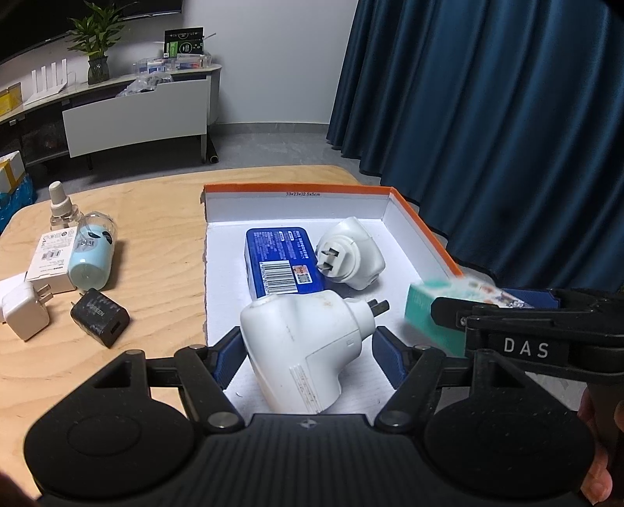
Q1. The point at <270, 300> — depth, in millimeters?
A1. Its depth is about 130 millimeters.

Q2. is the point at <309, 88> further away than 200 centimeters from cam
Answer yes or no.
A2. no

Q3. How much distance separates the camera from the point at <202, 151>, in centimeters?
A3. Depth: 118.0 centimeters.

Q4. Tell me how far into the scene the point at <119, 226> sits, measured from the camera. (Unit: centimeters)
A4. 29.2 centimeters.

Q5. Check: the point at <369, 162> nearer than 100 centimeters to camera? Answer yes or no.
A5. no

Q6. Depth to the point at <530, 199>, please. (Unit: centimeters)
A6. Roughly 71.5 centimeters.

